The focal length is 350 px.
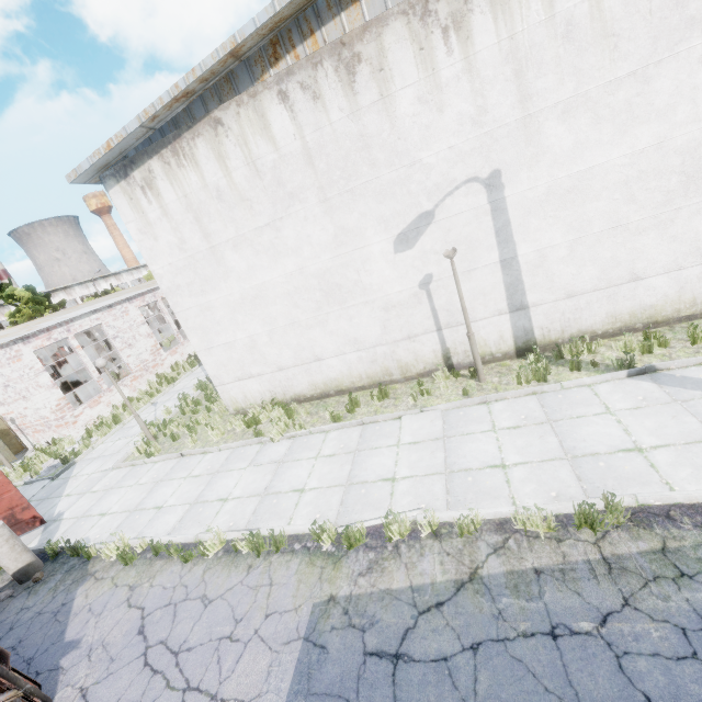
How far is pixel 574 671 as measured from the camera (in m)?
3.48

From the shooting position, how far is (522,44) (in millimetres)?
6629

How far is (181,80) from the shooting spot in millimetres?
7527

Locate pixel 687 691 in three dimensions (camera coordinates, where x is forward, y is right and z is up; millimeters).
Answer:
(3115, 2984, -3023)

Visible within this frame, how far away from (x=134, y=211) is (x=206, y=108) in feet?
11.4

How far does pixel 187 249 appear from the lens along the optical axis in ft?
32.2

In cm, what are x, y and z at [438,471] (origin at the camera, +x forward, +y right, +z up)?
(654, 163, -224)

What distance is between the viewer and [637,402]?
6.37m

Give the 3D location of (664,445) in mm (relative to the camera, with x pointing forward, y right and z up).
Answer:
(5383, 4802, -1455)

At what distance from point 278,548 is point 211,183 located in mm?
8495

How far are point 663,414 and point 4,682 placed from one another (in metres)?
10.0

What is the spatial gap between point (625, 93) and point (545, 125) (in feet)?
4.53

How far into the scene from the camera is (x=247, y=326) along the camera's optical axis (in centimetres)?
1045

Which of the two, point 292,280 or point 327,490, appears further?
point 292,280

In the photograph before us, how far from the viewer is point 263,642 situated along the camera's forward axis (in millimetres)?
4809

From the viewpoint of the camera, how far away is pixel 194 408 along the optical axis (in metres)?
13.6

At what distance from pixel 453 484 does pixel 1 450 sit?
20278mm

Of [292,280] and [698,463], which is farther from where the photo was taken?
[292,280]

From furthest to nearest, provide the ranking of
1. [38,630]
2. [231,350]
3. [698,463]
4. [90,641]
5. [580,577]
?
[231,350], [38,630], [90,641], [698,463], [580,577]

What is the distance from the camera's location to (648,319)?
816cm

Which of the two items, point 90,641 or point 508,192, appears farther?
point 508,192

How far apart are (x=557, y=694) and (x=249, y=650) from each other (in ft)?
12.2

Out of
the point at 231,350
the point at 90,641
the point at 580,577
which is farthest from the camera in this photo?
the point at 231,350
